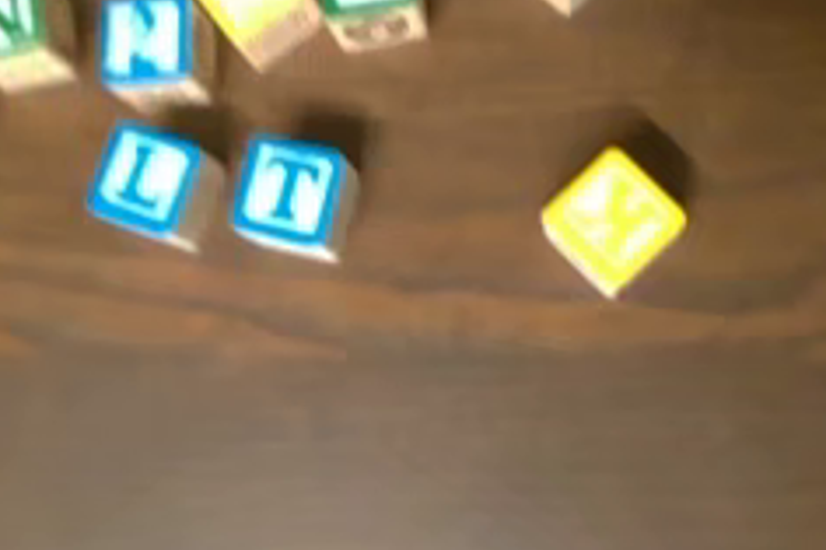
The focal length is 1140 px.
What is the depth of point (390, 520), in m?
0.348
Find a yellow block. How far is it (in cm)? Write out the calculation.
Position in the image: (614, 218)
Edges: (572, 260), (653, 179)
Apparent size = √((653 − 572)² + (260 − 179)²) = 115 px
Physical size ≈ 3.3 cm
Distance = focal length × physical size ÷ apparent size = 1140 × 3.3 ÷ 115 = 32.7 cm
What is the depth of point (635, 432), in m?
0.340
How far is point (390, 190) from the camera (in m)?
0.370
